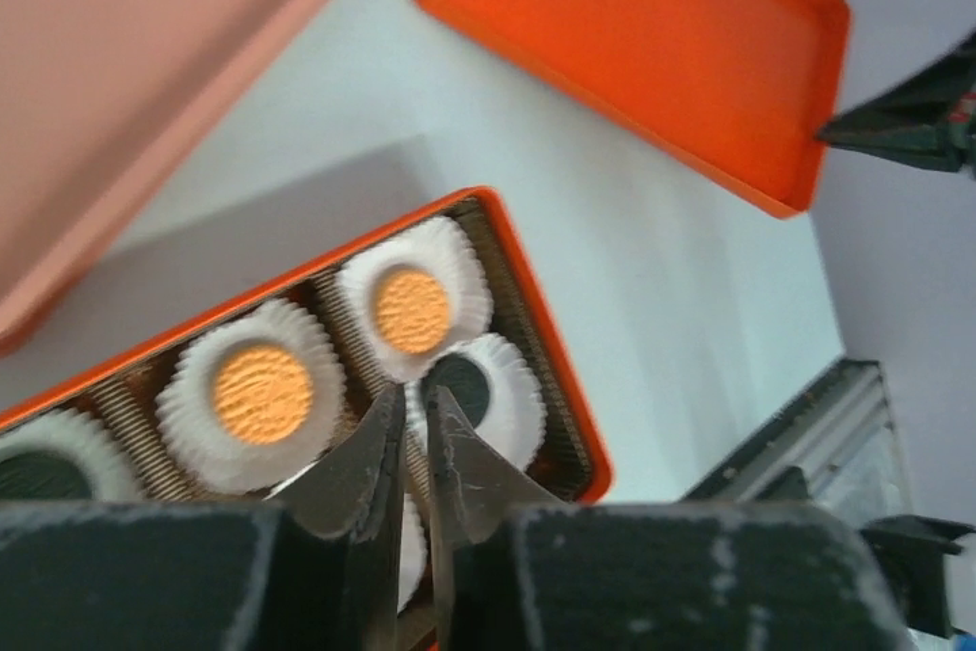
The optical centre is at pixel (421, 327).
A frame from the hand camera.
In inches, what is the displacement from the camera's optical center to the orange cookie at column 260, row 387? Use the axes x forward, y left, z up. (11.3, 3.1, -1.2)
